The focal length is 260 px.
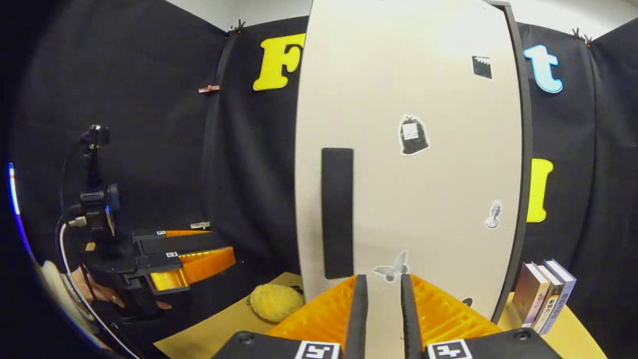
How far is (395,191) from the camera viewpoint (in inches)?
10.31

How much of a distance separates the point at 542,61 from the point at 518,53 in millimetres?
692

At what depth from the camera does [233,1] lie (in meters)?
1.00

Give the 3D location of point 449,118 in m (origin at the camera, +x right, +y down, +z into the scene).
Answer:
(0.157, -0.085, 0.269)

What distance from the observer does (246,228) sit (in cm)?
105.0

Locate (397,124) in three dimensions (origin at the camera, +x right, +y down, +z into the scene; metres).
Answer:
(0.082, -0.067, 0.254)

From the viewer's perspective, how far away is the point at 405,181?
0.865ft

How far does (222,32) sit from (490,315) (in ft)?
4.94

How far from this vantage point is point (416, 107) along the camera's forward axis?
25.7 cm

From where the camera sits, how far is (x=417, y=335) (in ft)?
0.24

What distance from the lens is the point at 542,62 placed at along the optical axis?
1.978 feet

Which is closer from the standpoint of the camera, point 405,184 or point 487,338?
point 487,338

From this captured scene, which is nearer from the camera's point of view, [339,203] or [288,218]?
[339,203]

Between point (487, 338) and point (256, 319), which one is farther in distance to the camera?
point (256, 319)

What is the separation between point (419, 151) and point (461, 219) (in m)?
0.12

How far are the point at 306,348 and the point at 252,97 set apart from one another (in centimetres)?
104.6

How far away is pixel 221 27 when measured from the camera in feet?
3.28
